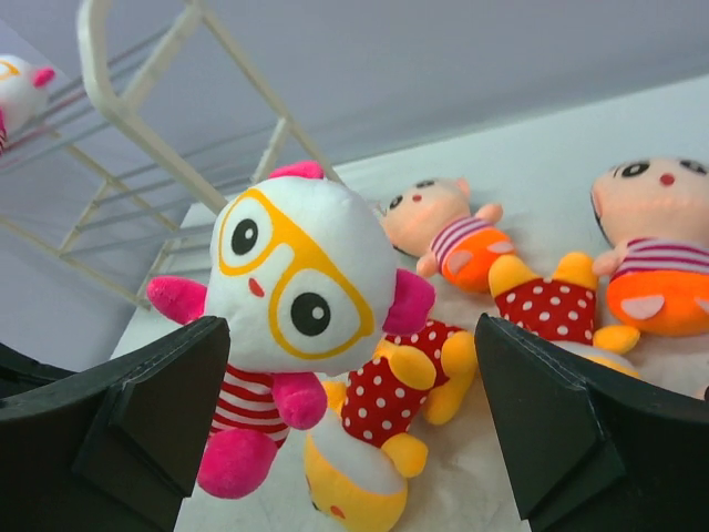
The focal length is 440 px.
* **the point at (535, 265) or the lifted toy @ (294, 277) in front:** The lifted toy @ (294, 277).
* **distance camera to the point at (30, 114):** 0.595 m.
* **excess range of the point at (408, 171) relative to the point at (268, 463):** 0.447 m.
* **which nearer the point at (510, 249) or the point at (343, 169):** The point at (510, 249).
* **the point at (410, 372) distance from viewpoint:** 0.380 m.
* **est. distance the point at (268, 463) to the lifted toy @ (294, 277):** 0.121 m.
